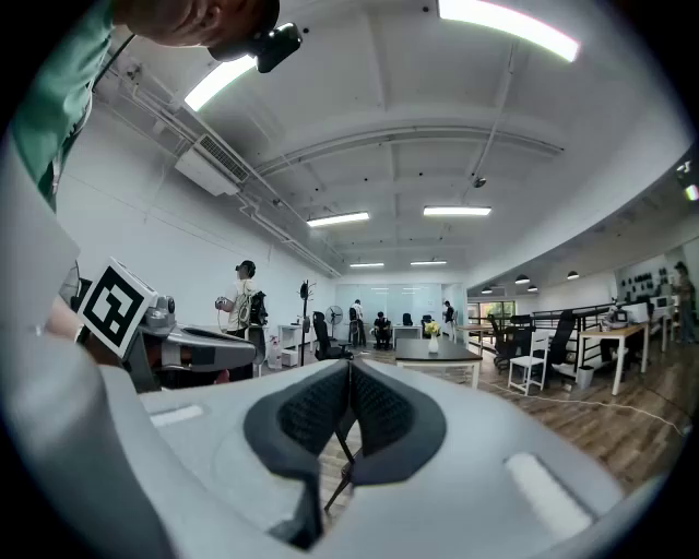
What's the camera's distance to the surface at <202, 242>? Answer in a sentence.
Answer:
The distance from the camera to the surface at <202, 242> is 2.18 metres.
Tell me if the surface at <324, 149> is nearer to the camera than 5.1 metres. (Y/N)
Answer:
Y
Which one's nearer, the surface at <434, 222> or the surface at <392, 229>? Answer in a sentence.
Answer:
Depth-wise, of the surface at <434, 222> and the surface at <392, 229>, the nearer is the surface at <434, 222>.
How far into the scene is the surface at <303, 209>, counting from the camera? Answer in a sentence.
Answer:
The depth of the surface at <303, 209> is 3.95 metres.
